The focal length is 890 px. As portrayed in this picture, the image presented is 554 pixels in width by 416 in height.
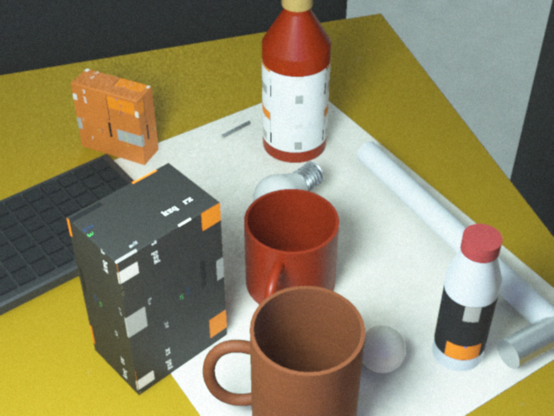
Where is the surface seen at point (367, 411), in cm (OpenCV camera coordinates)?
(7.3, 16.5, 72.4)

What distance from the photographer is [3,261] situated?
32.56 inches

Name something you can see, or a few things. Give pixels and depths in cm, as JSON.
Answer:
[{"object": "box", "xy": [115, 116], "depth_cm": 92.2}, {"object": "bottle", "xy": [468, 299], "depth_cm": 69.4}]

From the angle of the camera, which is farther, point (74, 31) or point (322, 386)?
point (74, 31)

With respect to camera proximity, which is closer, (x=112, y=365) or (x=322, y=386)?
(x=322, y=386)

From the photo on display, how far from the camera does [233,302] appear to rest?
80.9 cm

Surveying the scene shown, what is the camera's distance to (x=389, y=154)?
967 millimetres

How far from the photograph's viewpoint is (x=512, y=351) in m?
0.744

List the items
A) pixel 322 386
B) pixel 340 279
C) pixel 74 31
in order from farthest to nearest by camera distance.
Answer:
pixel 74 31 → pixel 340 279 → pixel 322 386

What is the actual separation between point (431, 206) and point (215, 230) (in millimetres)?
268

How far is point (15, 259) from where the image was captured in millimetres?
825

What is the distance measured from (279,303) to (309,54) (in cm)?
29.7

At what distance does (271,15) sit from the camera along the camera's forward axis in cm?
131.2

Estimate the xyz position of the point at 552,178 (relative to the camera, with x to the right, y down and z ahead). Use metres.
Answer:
(0.425, -0.046, 1.375)

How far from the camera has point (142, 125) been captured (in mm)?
920

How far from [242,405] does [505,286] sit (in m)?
0.266

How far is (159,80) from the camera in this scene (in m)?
1.072

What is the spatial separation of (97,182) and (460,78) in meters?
1.702
